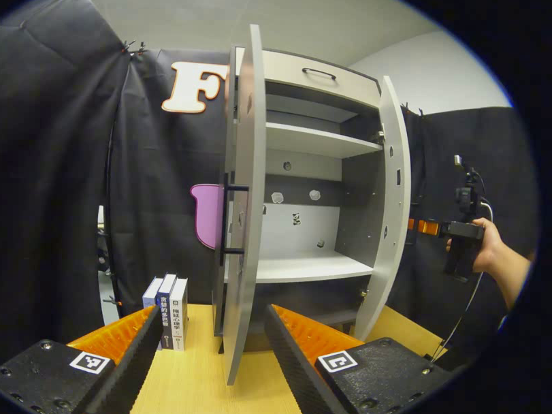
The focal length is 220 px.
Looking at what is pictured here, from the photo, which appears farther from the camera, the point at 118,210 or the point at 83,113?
the point at 118,210

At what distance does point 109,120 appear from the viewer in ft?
1.84

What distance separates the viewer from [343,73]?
584mm

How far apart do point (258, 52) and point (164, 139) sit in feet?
2.04

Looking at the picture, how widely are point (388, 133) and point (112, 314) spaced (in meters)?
1.33

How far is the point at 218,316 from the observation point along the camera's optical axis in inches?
19.98

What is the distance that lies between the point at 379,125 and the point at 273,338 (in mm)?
748

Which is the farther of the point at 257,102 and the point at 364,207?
the point at 364,207

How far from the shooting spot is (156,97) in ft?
2.23

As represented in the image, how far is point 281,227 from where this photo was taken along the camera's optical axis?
0.82m

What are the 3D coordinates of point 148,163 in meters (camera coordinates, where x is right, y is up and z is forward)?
(-0.471, 0.194, 0.702)

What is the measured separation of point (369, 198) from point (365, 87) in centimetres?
43.4

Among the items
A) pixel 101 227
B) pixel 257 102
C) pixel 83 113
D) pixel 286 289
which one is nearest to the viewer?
pixel 257 102

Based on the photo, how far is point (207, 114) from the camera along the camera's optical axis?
75.4 cm

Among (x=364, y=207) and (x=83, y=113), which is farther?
(x=364, y=207)

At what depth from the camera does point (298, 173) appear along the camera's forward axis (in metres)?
0.83

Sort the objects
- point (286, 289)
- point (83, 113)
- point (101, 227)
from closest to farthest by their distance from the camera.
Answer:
point (83, 113) < point (101, 227) < point (286, 289)

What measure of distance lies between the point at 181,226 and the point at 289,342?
0.77 meters

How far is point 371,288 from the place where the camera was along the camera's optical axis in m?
0.62

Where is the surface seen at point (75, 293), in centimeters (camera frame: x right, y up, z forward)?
(-66.4, -35.4, 45.2)

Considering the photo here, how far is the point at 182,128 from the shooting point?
732 millimetres

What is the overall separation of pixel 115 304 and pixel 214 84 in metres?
1.14

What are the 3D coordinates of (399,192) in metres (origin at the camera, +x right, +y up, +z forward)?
(0.370, 0.049, 0.569)
